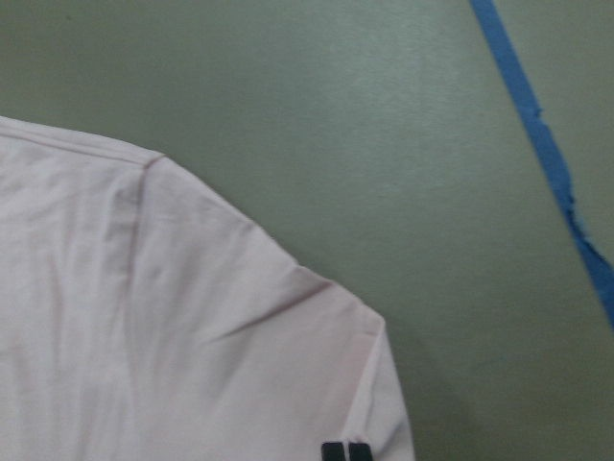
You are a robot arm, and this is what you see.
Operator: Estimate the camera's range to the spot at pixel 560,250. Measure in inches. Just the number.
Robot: 7.4
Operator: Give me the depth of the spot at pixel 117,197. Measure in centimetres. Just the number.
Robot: 23.0
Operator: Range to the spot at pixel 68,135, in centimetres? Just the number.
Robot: 24.5
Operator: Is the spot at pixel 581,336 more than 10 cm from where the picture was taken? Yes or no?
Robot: yes
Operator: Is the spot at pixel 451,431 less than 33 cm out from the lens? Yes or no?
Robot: yes
